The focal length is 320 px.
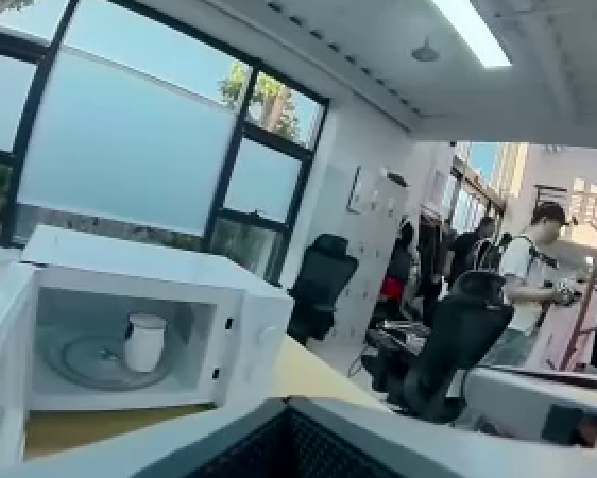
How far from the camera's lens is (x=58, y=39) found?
1850 mm

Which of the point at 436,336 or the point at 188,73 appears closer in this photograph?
the point at 436,336

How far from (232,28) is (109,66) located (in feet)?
3.490

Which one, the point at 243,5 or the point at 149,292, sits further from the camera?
the point at 243,5

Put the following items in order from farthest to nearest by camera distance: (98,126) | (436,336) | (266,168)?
(266,168), (98,126), (436,336)

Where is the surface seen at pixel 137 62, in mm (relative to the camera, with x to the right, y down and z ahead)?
(-1275, -1440, 2218)

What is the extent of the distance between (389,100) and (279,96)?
47.70 inches

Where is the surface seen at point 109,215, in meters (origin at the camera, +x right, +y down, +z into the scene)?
(-1.533, -0.199, 2.351)

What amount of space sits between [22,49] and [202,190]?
1888 mm

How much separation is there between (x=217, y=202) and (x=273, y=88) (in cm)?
121.8

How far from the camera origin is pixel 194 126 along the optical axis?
259.5 cm

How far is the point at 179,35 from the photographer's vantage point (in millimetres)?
2340

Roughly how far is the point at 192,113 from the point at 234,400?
8.407ft

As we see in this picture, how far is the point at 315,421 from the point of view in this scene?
0.085 metres

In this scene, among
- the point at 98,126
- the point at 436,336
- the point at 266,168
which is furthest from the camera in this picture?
the point at 266,168

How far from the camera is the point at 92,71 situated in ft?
6.724

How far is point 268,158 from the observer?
304.4cm

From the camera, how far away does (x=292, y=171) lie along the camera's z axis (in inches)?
126.01

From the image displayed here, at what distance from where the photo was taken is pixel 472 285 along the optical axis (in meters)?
1.418

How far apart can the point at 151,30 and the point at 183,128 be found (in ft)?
2.858

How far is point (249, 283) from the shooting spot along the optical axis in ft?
1.943

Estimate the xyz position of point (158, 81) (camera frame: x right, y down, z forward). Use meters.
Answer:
(-1.133, -1.309, 2.348)

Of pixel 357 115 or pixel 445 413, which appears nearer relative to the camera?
pixel 445 413
